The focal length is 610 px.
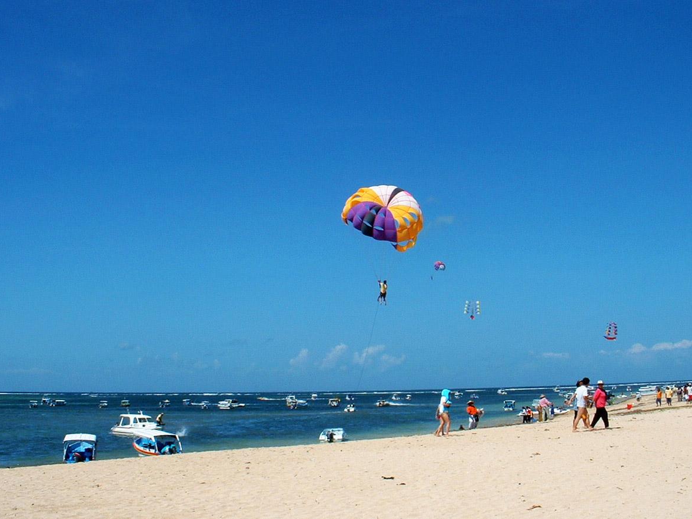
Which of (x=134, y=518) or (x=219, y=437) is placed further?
(x=219, y=437)

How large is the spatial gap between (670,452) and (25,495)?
461 inches

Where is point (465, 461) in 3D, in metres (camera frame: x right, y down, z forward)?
(2.26, 3.83, 11.61)

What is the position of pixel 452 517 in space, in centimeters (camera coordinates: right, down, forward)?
(128, 309, 733)

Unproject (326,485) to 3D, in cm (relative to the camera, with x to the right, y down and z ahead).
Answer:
(-30, 358, 975)

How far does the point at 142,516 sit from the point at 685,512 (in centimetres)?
666

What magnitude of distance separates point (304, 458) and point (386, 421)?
4100 centimetres

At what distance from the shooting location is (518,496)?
8.35m

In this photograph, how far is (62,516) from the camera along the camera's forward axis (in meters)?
8.07

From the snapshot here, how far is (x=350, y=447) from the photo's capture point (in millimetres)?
15110

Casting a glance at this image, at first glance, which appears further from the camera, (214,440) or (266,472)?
(214,440)

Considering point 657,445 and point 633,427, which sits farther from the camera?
point 633,427

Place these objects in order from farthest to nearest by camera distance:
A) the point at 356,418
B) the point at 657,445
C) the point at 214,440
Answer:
the point at 356,418
the point at 214,440
the point at 657,445

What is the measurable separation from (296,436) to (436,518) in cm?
3217

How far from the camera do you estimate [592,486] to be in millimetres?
8835

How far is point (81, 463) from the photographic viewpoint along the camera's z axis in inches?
524

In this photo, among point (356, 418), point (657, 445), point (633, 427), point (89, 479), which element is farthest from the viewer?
point (356, 418)

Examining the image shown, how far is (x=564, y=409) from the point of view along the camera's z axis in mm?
54316

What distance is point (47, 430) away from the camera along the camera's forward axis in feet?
152

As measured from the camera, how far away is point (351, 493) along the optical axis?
906 centimetres

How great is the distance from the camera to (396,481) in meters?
9.81

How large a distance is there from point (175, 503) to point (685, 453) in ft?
31.8

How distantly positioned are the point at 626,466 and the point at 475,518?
4588mm
